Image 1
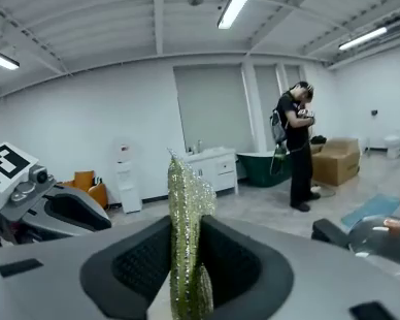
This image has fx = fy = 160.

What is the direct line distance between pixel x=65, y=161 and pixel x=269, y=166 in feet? 12.5 ft
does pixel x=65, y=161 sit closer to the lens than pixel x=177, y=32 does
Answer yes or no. No
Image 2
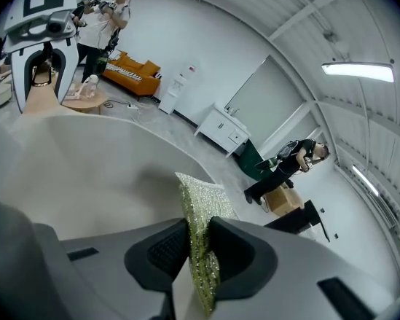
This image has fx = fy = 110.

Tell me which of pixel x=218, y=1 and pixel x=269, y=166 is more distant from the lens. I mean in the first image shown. Pixel x=269, y=166
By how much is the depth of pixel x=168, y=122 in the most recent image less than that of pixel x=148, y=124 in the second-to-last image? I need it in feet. 1.9 ft
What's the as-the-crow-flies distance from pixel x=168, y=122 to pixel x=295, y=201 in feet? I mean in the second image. 11.5 ft
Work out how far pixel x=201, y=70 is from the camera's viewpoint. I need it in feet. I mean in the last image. 6.9 ft
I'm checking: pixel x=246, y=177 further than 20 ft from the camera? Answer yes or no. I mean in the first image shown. No
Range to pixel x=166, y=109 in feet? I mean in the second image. 7.9 ft
